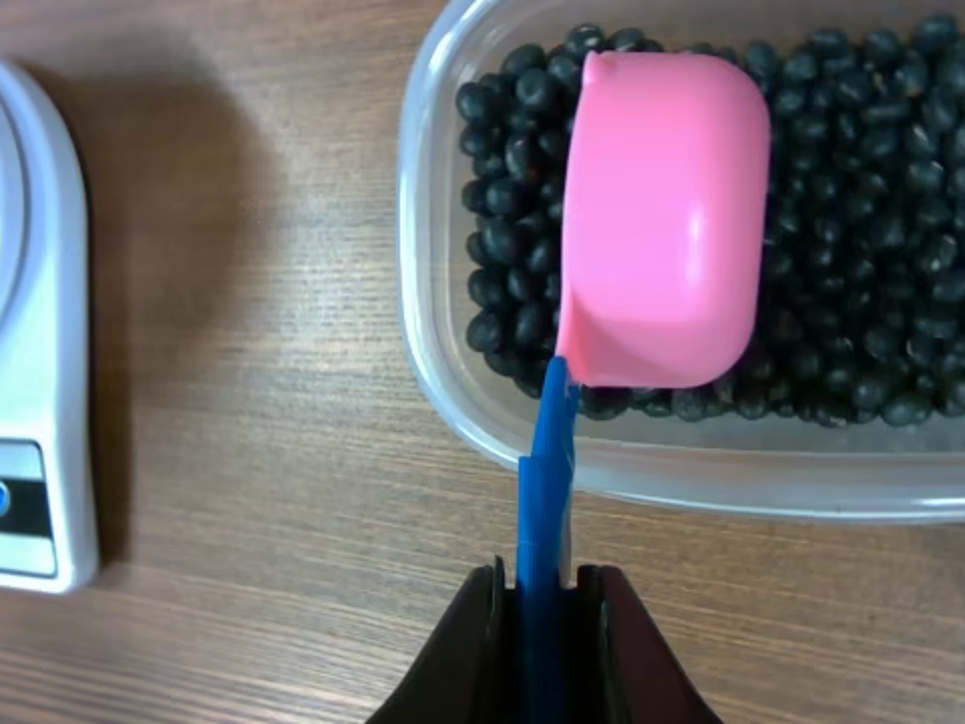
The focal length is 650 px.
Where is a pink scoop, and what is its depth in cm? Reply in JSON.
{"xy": [670, 139], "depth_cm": 12.1}
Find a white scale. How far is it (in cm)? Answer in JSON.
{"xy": [5, 519], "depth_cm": 25.3}
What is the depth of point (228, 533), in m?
0.25
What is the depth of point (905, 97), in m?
0.15
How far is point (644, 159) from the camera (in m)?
0.12
